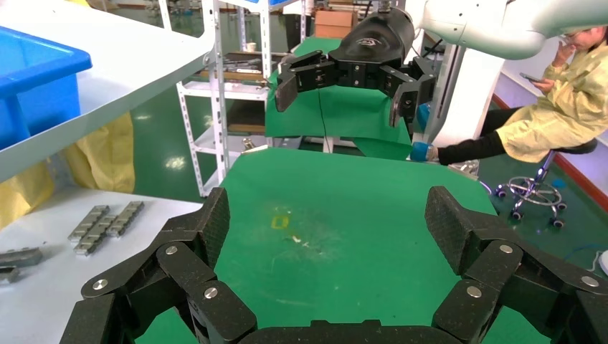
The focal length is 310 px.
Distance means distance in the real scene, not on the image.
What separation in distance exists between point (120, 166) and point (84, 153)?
0.090 m

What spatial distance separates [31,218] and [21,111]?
0.663 m

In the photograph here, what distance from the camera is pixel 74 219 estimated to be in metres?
0.755

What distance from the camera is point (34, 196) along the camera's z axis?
0.778 m

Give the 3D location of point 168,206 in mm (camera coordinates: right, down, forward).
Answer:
(-356, 81, 809)

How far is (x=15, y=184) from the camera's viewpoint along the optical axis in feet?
2.422

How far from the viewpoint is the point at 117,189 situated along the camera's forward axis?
89.3 cm

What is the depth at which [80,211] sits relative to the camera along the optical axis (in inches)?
30.66

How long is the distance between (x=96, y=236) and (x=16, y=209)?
0.867ft

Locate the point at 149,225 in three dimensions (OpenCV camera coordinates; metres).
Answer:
(-0.375, 0.120, 0.749)

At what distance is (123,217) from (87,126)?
0.496 metres

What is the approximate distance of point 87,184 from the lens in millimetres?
872

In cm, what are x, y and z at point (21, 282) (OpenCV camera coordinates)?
(-55.1, 20.8, 60.2)

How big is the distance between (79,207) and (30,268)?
19.5 cm

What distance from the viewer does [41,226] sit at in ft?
2.392

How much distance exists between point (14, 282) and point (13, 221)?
21.6 cm

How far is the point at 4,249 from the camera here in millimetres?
669

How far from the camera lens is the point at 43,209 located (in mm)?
779
